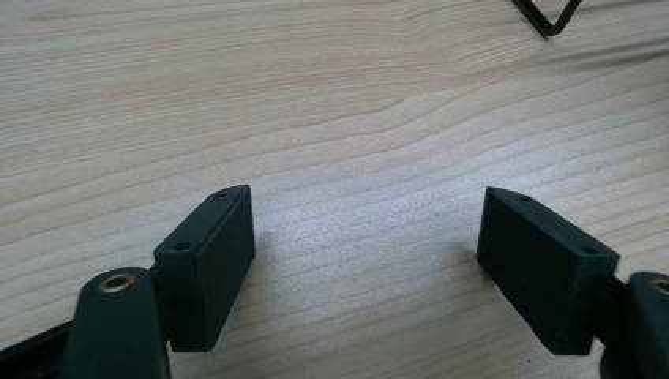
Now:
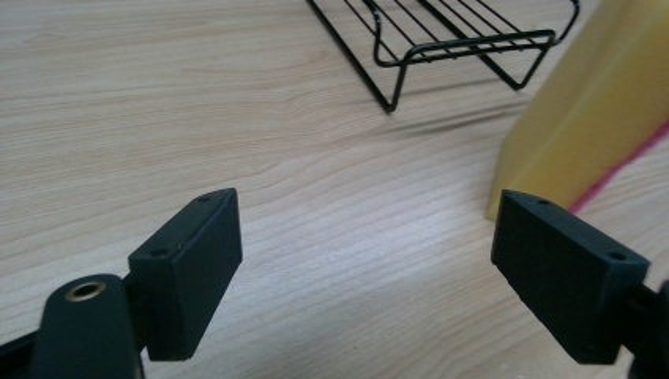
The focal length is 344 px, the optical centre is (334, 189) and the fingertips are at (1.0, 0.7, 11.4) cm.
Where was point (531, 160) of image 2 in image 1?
out of view
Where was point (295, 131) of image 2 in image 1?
[422, 59]
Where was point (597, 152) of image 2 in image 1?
out of view
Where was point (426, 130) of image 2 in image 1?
[604, 61]
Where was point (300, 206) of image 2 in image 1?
[437, 156]
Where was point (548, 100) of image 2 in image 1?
out of view
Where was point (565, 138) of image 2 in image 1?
out of view
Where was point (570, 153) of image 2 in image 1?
out of view
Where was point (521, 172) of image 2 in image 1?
out of view
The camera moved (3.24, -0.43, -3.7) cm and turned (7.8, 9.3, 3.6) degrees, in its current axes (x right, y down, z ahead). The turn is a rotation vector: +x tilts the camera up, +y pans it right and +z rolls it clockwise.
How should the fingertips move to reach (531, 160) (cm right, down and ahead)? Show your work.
Match in image 1: out of view, so can't triangulate
Estimated depth ≈ 14.1 cm
Right of the camera = (x - centre x) × depth / focal length = (531 - 334) × 14.1 / 344 = 8.1 cm
Down from the camera = (y - centre y) × depth / focal length = (160 - 189) × 14.1 / 344 = -1.2 cm
Offset = (right, down, depth) - fingertips = (8.1, -1.2, 14.1) - (1.0, 0.7, 11.4) = (7.1, -1.9, 2.7) cm
If I closed now, would that point be between the fingertips? no
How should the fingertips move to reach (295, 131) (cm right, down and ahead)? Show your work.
Match in image 1: (422, 59)
Lens distortion: small
Corrected for the turn = (422, 59) rotated by (-7.8, -9.3, -3.6) degrees = (356, 110)
Disparity in x = 356 - 295 = 61 px
Pixels from centre = 356 - 334 = 22 px
Depth = (focal length × move right - pixels from centre × move ahead) / disparity = (344 × 3.24 - 22 × (-3.7)) / 61 = (1114.56 - (-81.4)) / 61 = 1195.96 / 61 = 19.6 cm
Right of the camera = (x - centre x) × depth / focal length = (295 - 334) × 19.6 / 344 = -2.2 cm
Down from the camera = (y - centre y) × depth / focal length = (131 - 189) × 19.6 / 344 = -3.3 cm
Offset = (right, down, depth) - fingertips = (-2.2, -3.3, 19.6) - (1.0, 0.7, 11.4) = (-3.2, -4.0, 8.2) cm
If I closed now, would that point be between the fingertips? no
